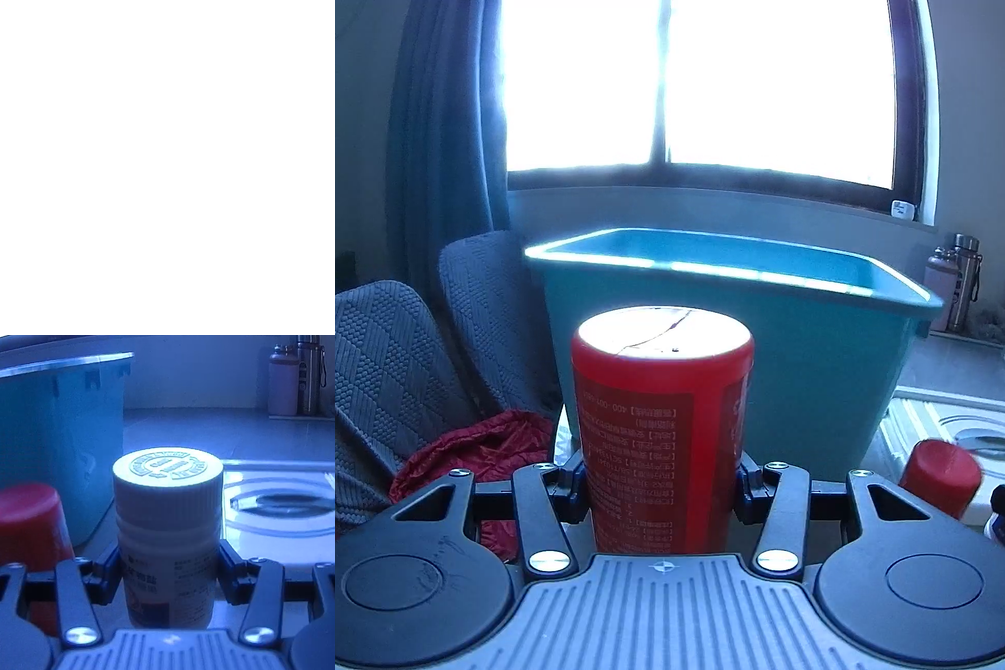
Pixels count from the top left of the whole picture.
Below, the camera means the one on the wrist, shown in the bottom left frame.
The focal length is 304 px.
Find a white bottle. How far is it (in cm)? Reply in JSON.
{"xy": [169, 526], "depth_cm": 9.4}
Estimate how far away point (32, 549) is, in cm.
14.2
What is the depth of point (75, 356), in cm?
86.3
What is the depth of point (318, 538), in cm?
25.3
